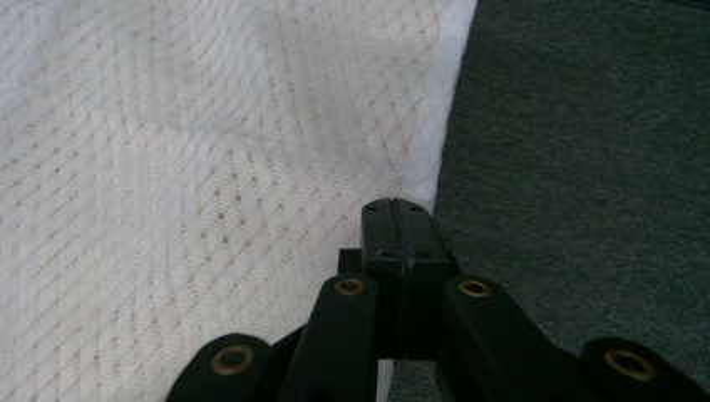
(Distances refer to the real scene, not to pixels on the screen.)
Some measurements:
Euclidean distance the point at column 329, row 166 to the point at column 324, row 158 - 0.005 m
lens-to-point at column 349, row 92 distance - 0.165 m
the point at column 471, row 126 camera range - 0.793 m
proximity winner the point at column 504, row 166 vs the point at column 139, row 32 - the point at column 139, row 32
